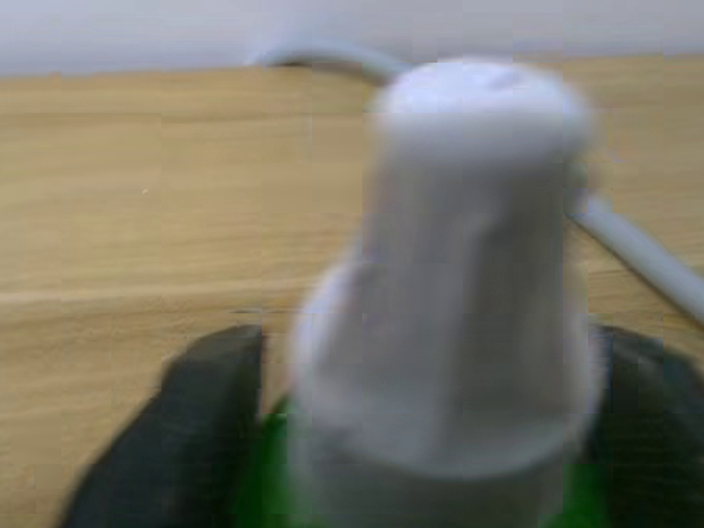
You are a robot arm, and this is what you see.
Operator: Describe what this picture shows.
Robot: A blurry white object with a narrower top and a wider base sits between two dark gripper fingers, with some green beside its base, and behind it a grey cord lies on a light wood surface.
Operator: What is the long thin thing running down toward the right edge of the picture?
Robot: A grey cable or cord
Operator: camera to the point at <441, 381> distance pls
Use mm.
Robot: ~61 mm.
Operator: what's the real distance the point at <441, 381> to the spot at pixel <18, 472>
Use mm.
Robot: ~90 mm.
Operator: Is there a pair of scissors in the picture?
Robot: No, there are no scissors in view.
Operator: What's the camera's distance to the spot at pixel <315, 80>? Use mm.
Robot: ~217 mm.
